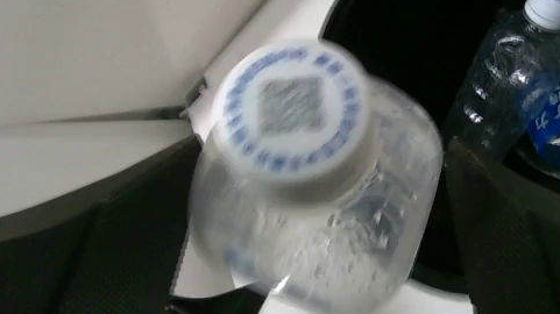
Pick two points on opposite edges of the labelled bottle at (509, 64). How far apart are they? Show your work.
Physical size ≈ 5.9 cm
Edge pixels: (479, 49), (553, 88)
Size in the image = √((553 - 479)² + (88 - 49)²) = 84 px
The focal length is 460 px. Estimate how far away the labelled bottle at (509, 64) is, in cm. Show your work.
Depth = focal length · physical size / size in the image = 460 · 5.9 / 84 = 32.3 cm
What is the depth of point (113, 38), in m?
0.782
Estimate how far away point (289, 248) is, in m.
0.127
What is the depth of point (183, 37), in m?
0.863
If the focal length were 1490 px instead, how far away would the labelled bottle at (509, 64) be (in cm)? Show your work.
Depth = focal length · physical size / size in the image = 1490 · 5.9 / 84 = 104.7 cm
